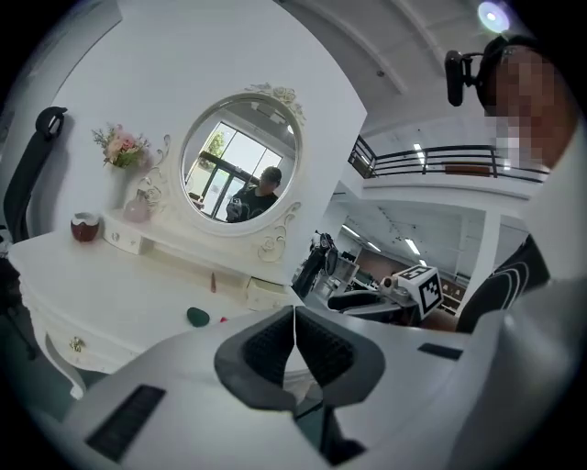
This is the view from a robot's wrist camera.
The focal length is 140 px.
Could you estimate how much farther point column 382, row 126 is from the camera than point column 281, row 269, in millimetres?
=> Approximately 2227 mm.
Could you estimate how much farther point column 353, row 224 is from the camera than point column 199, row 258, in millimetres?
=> Approximately 3903 mm.
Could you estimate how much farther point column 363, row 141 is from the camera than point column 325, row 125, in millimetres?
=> Approximately 2002 mm.
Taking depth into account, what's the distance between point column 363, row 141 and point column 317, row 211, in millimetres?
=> Roughly 3133 mm.
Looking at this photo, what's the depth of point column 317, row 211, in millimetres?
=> It's roughly 706 mm from the lens.
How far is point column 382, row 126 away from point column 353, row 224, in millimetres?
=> About 3156 mm apart.
